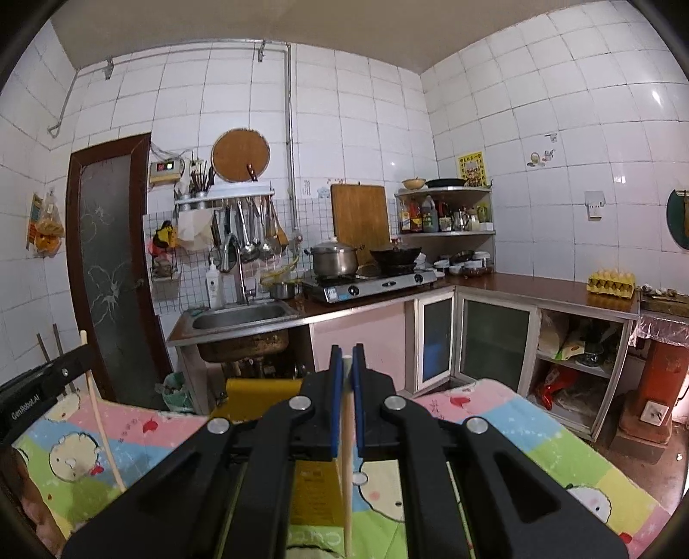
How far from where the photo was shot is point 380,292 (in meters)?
1.38

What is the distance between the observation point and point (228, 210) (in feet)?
4.46

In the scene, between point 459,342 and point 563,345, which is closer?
point 563,345

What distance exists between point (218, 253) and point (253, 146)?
0.69 metres

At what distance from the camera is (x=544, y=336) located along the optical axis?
3.389 feet

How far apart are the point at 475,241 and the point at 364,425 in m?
2.12

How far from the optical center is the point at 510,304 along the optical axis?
1154 millimetres

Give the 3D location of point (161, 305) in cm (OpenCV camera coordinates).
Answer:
(-108.5, 13.4, 129.2)

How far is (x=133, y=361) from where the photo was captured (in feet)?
4.00

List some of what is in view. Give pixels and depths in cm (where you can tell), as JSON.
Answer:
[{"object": "egg tray", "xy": [610, 285]}, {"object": "yellow box", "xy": [264, 394], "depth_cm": 26.4}]

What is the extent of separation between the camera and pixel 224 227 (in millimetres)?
1382

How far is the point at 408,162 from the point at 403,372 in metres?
1.61

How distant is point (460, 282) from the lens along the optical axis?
154.1 cm

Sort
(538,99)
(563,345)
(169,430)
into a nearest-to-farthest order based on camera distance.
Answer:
1. (169,430)
2. (563,345)
3. (538,99)

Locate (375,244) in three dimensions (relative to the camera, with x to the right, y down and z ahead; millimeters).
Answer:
(217, -267, 1868)

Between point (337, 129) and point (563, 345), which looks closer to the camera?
point (563, 345)

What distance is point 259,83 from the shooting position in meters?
1.37

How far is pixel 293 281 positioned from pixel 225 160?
0.86 metres
